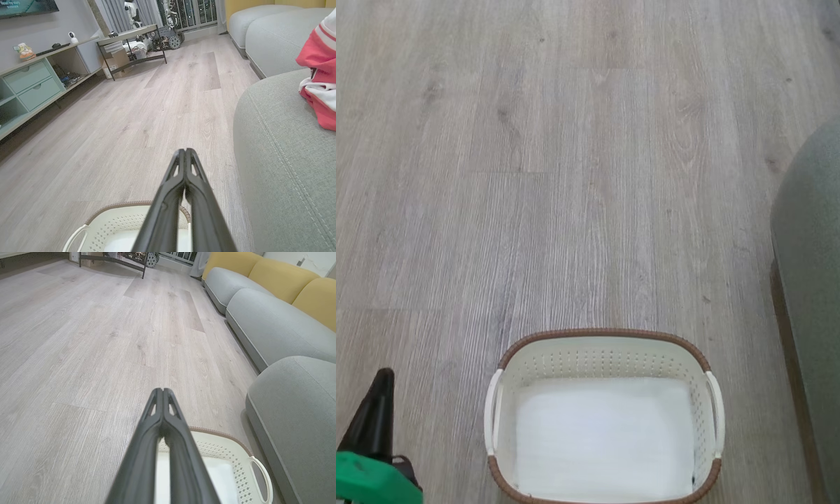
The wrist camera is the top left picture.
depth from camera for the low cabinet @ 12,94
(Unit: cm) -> 138 centimeters
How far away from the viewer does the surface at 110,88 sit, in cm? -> 208 centimeters
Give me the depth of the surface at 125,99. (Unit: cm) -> 165 centimeters
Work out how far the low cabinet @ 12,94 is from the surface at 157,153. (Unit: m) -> 1.28 meters
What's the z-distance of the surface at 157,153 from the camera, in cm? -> 88 centimeters
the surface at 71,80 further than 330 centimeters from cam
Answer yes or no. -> no
